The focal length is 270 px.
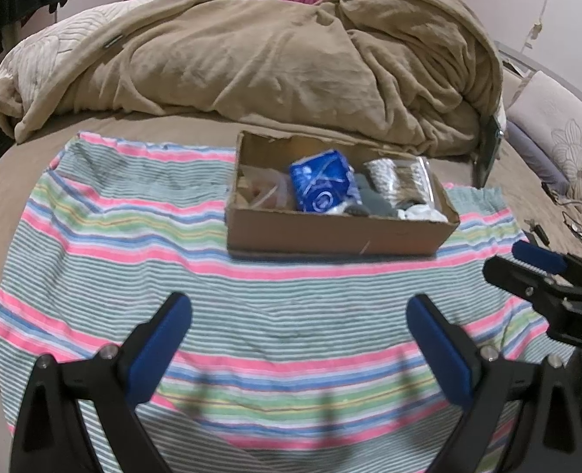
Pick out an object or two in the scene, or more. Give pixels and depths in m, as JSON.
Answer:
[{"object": "crumpled tan blanket", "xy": [277, 57], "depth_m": 0.406}, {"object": "striped towel", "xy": [133, 236], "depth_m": 0.252}, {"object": "blue packet", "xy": [323, 184], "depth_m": 0.253}, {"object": "cardboard box", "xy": [334, 238], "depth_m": 0.261}]

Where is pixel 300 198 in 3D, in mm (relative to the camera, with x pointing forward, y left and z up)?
(259, -9, 37)

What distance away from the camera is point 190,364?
0.194 metres

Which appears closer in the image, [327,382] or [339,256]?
[327,382]

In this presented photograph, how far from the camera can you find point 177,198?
0.315 meters

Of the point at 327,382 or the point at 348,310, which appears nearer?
the point at 327,382

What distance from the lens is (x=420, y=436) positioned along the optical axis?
199mm

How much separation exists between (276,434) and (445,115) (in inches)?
26.62

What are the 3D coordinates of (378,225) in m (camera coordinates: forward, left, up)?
(0.246, -0.083, 0.010)

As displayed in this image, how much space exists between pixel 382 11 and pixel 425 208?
456 mm

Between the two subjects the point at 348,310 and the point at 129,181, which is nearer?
the point at 348,310

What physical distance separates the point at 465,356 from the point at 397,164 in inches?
11.37

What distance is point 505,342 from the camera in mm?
256

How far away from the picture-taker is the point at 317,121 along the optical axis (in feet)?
1.592

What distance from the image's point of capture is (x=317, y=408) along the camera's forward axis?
0.204 m

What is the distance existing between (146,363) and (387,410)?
0.233m

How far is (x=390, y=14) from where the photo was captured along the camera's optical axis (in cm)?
38.5

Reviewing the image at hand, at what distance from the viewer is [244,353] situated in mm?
211
